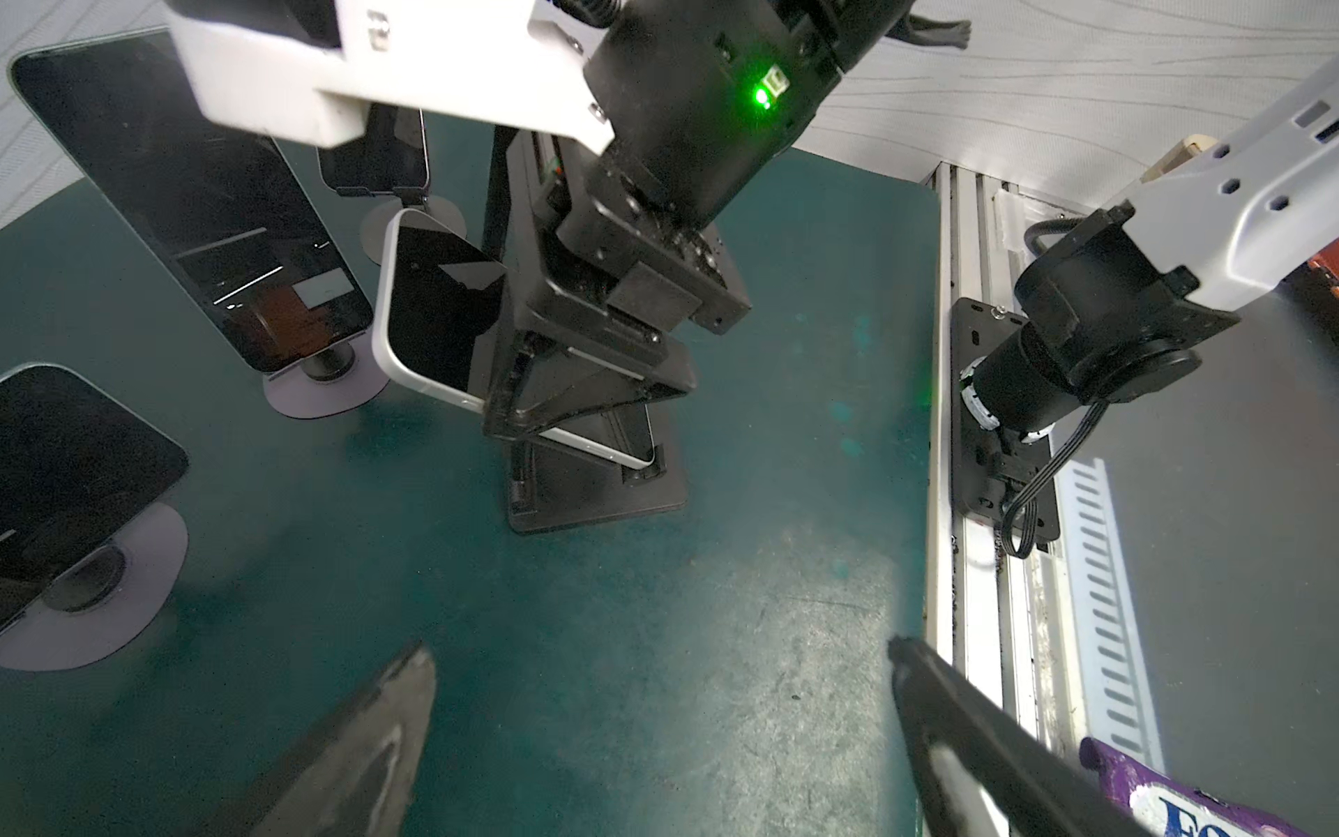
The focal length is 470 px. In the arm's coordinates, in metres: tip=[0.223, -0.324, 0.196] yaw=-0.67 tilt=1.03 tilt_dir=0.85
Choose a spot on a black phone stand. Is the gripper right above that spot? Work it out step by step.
Black phone stand: pixel (602, 499)
Spot straight below the gripper: (622, 701)
Error right in the picture ≈ -0.018 m
Error up in the picture ≈ 0.105 m
Picture right, in the arm's axes = (cos(yaw), sin(yaw)) = (cos(-0.67), sin(-0.67)) = (0.784, -0.621)
Picture up, in the arm's axes = (-sin(yaw), cos(yaw)) = (0.621, 0.784)
Move = error right × picture right + error up × picture up = -0.018 × (0.784, -0.621) + 0.105 × (0.621, 0.784) = (0.051, 0.093) m
New position = tip + move = (0.223, -0.324) + (0.051, 0.093) = (0.274, -0.231) m
Length of the move = √(0.051² + 0.093²) = 0.106 m
Lined up (within 0.02 m)? 0.106 ≥ 0.02, so no
